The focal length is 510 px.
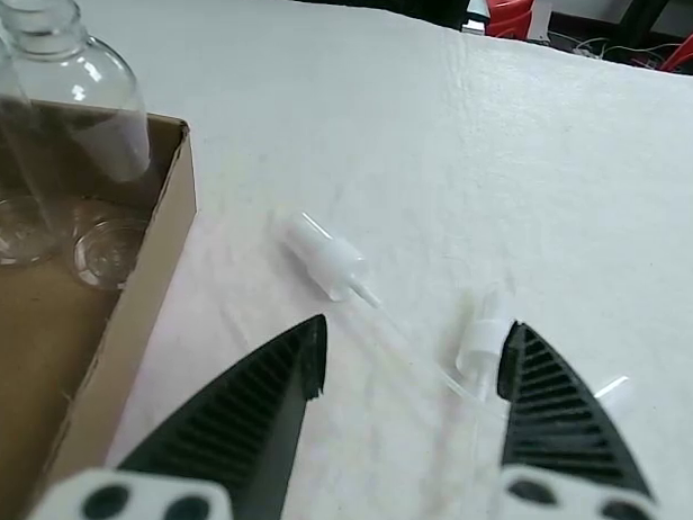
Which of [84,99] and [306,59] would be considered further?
[306,59]

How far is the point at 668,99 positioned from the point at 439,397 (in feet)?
0.980

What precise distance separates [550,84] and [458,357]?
0.756 feet

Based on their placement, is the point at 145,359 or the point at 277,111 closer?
the point at 145,359

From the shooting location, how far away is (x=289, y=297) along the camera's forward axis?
22.2 centimetres

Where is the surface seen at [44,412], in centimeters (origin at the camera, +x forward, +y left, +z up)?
(17.8, 10.5, -5.3)

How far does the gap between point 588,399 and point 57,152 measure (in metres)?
0.159

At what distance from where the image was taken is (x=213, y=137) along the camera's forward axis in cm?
27.2

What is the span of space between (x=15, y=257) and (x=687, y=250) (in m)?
0.325

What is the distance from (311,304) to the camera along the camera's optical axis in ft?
0.727

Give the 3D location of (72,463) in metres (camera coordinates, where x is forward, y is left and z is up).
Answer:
(0.140, 0.075, -0.056)

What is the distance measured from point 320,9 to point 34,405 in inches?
12.21

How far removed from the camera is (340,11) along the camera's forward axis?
1.207ft

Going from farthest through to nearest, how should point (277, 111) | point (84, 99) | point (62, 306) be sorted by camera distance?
point (277, 111)
point (62, 306)
point (84, 99)

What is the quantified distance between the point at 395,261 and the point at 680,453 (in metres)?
0.139

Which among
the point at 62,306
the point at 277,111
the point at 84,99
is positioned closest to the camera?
the point at 84,99

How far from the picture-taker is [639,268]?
26.3 cm

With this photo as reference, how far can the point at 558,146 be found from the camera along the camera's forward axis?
31.3 centimetres

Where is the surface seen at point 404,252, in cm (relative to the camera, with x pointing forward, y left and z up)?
(24.6, -2.8, 0.4)

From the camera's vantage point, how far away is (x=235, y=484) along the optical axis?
3.27 inches

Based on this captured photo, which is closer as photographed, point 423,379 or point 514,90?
point 423,379

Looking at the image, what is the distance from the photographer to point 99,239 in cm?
21.2

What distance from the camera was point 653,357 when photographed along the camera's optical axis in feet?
0.763
